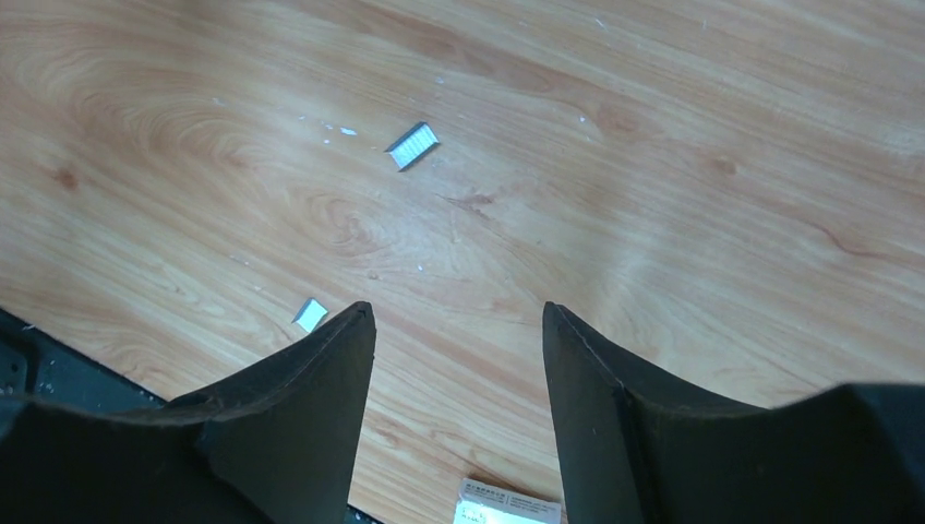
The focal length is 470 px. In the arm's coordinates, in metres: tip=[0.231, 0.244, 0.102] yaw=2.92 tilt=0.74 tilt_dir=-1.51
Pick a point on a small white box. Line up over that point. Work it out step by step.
Small white box: pixel (490, 504)
Where the gripper would land: (492, 265)
Error right in the image ≈ 0.001 m
Error up in the image ≈ -0.125 m
Image right, in the arm's axes = (cos(yaw), sin(yaw)) = (cos(2.92), sin(2.92)) = (-0.976, 0.220)
Image up, in the arm's axes = (-sin(yaw), cos(yaw)) = (-0.220, -0.976)
Move = error right × image right + error up × image up = 0.001 × (-0.976, 0.220) + (-0.125) × (-0.220, -0.976) = (0.027, 0.122) m
Target = tip + move = (0.231, 0.244) + (0.027, 0.122) = (0.258, 0.366) m
Distance to move = √(0.027² + 0.122²) = 0.125 m
Lined up before the move (within 0.02 m)? 0.125 ≥ 0.02, so no
